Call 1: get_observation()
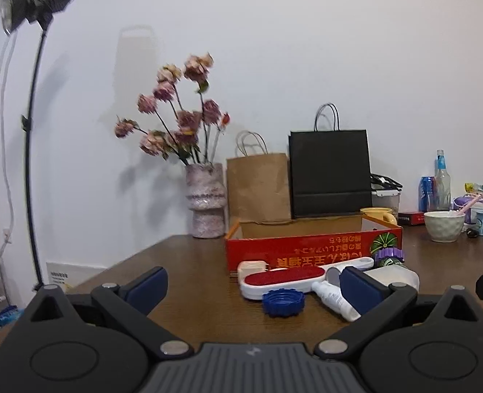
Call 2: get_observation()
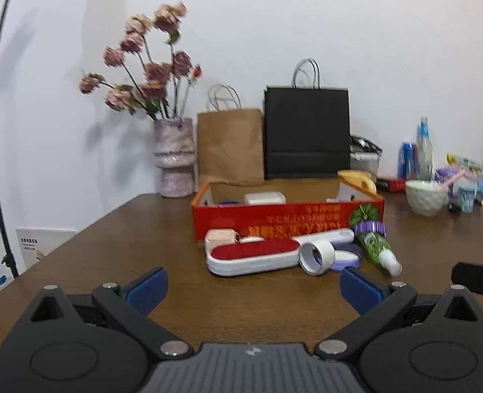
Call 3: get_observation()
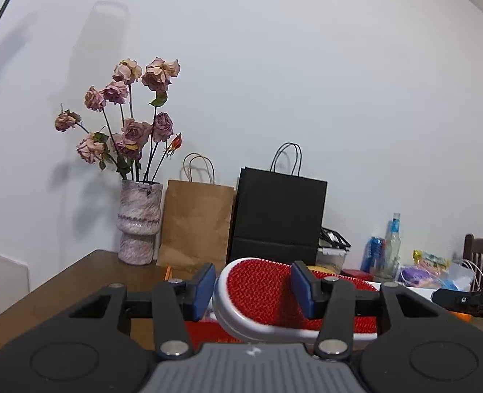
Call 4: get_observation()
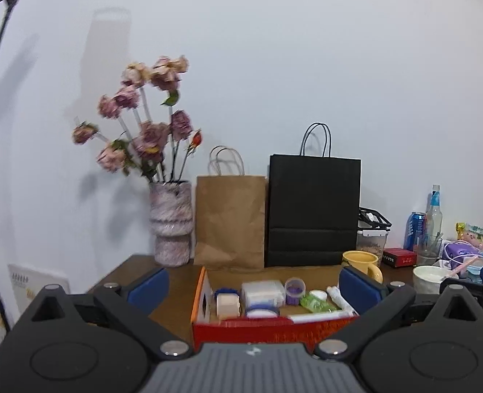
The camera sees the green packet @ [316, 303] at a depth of 0.489 m.
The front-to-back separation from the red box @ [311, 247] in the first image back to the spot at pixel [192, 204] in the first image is 0.404 m.
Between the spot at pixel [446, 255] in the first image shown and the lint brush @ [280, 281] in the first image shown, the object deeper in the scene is the spot at pixel [446, 255] in the first image shown.
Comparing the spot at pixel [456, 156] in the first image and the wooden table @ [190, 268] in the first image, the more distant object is the spot at pixel [456, 156] in the first image.
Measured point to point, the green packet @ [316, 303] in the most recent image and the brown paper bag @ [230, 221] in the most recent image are 0.363 m apart.
